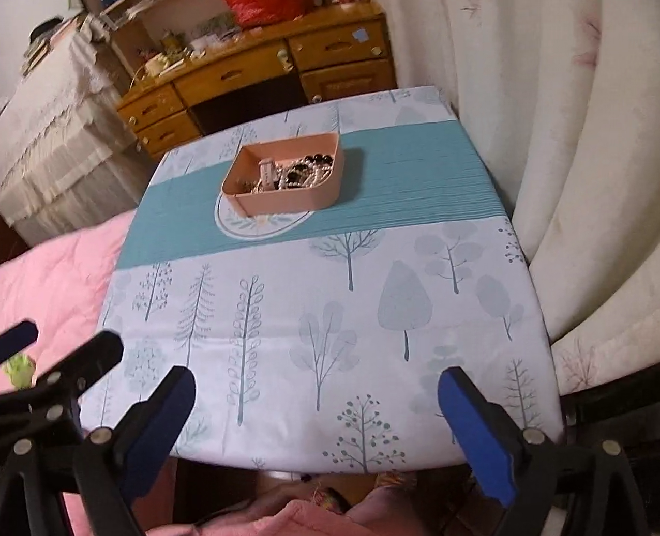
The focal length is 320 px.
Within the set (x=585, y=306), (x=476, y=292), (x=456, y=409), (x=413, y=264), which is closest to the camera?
(x=456, y=409)

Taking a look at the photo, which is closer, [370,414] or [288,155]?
[370,414]

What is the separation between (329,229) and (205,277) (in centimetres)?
19.1

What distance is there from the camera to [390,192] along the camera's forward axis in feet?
1.42

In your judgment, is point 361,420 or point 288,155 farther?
point 288,155

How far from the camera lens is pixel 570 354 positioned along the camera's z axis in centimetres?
22.5

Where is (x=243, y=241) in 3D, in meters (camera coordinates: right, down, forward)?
(-0.127, -0.040, 0.451)

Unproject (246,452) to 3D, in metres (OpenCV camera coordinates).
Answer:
(-0.088, 0.198, 0.289)

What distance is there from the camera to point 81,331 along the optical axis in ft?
2.06

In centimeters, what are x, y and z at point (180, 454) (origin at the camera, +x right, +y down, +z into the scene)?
(-17.8, 22.2, 29.9)

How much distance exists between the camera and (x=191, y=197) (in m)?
0.55

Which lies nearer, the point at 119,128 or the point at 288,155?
the point at 288,155

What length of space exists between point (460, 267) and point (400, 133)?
0.28 metres

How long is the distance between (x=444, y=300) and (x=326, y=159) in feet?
0.95

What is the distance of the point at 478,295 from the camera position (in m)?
0.32

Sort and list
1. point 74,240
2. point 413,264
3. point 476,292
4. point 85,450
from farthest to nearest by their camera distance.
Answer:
point 74,240
point 413,264
point 476,292
point 85,450

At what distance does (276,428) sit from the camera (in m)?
0.30

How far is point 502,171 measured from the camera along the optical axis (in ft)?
1.29

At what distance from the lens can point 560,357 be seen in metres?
0.24

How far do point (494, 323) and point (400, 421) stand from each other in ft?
0.47

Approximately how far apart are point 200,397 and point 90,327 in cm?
54.1

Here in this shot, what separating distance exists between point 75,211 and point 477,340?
2.03 m

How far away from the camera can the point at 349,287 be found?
36.7 centimetres
